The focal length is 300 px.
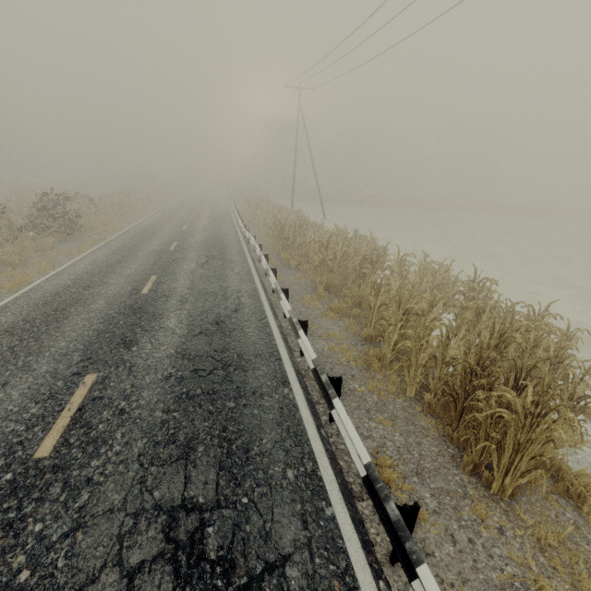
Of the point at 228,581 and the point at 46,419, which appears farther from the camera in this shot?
the point at 46,419

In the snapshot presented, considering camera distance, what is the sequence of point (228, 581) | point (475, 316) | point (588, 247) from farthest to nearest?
point (588, 247) > point (475, 316) > point (228, 581)

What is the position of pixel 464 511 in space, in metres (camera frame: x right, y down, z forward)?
(2.14, 2.73, 3.74)

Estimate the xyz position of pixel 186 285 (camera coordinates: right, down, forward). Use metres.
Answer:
(-3.64, -0.33, 9.92)

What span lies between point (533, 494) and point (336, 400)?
9.62 feet

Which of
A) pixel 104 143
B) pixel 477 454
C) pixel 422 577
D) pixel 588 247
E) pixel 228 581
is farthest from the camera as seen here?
pixel 104 143

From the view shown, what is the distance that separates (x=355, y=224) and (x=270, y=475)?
31.8m

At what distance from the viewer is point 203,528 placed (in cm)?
319

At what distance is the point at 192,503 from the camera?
3416mm

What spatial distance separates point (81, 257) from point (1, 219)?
7.97 meters

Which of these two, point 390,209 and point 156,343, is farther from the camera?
point 390,209

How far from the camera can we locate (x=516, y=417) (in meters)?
3.54

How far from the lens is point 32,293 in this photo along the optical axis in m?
8.93

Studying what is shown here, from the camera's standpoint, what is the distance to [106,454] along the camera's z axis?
12.8 feet

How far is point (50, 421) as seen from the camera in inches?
171

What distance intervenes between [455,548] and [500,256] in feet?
76.8

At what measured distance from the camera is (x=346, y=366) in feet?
21.5

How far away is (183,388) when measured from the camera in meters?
5.21

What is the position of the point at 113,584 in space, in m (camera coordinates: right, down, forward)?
(-1.67, 2.64, 2.70)

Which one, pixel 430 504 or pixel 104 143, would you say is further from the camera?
pixel 104 143

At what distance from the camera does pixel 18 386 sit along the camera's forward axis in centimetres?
503

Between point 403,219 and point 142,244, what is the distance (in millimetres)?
34106
